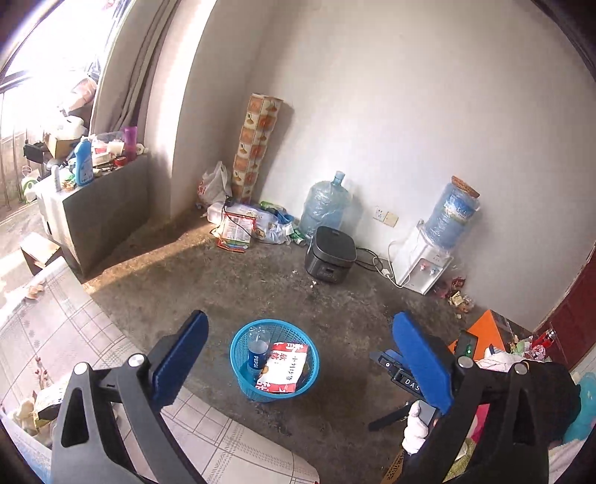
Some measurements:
Depth reading at point (342, 158)? Answer in a sentence. -> Looking through the camera, point (342, 158) is about 1.38 m away.
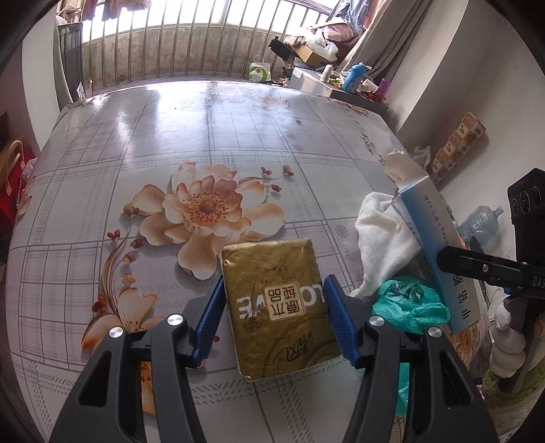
Depth reading at point (134, 236)? Answer in a sentence. -> Looking through the camera, point (134, 236) is about 0.14 m away.
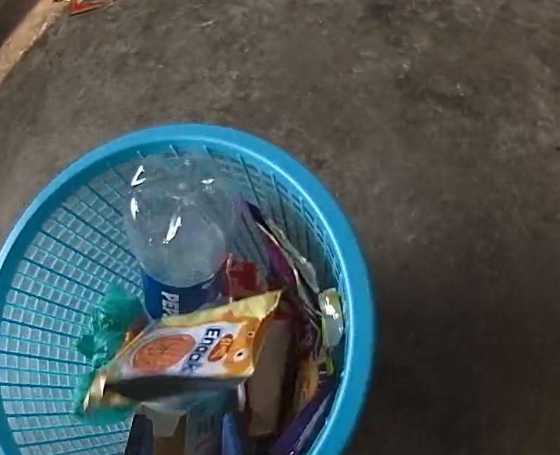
Depth reading at point (531, 299)? Answer in a sentence. -> Looking through the camera, point (531, 299) is about 0.40 m away.
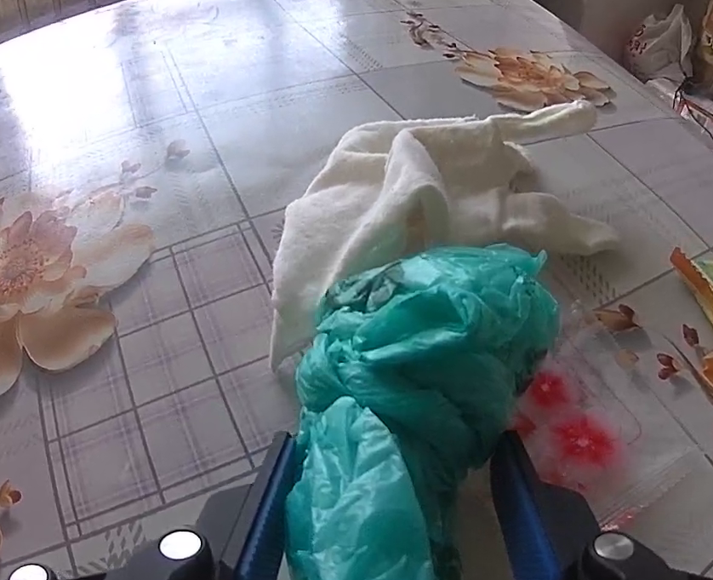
Depth reading at point (675, 262)? Answer in a sentence. -> Looking through the camera, point (675, 262) is about 0.20 m away.
